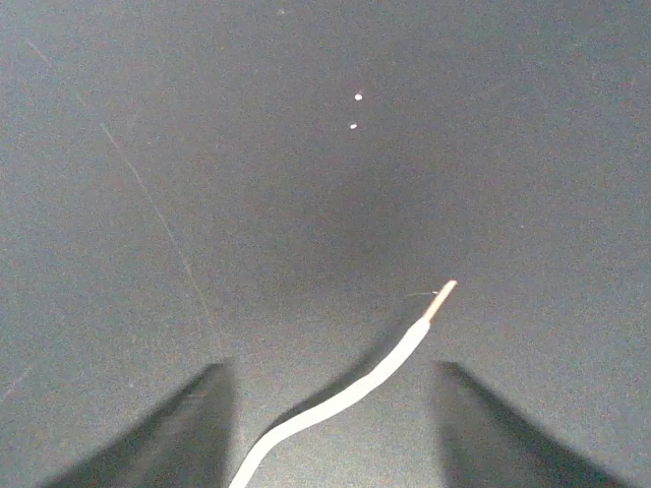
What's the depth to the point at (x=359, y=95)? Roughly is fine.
Depth: 187 mm.
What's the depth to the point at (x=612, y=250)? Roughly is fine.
Depth: 161 mm.
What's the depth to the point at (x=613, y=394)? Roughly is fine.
Depth: 155 mm.
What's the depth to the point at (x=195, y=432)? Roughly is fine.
Depth: 86 mm.
